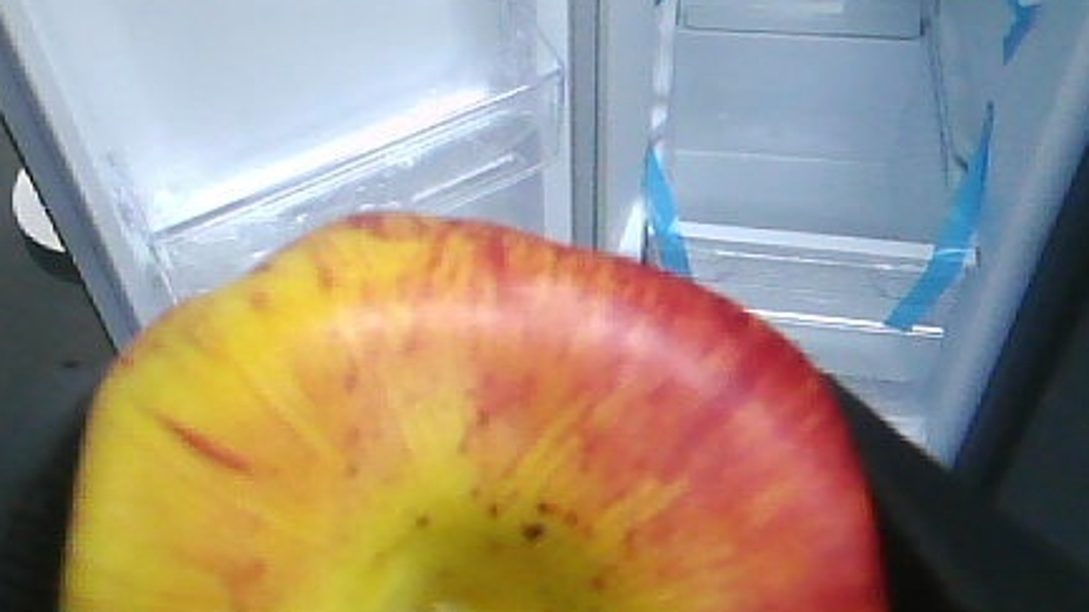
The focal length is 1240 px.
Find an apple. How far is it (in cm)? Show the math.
Pixel: (460, 502)
Endpoints: (76, 502), (870, 502)
Apparent size = 870 - 76 = 794 px
Actual size ≈ 5.7 cm
Distance = focal length * actual size / apparent size = 1240 * 5.7 / 794 = 8.9 cm
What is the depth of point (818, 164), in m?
1.484
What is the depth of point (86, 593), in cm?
8.7
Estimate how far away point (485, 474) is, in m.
0.088
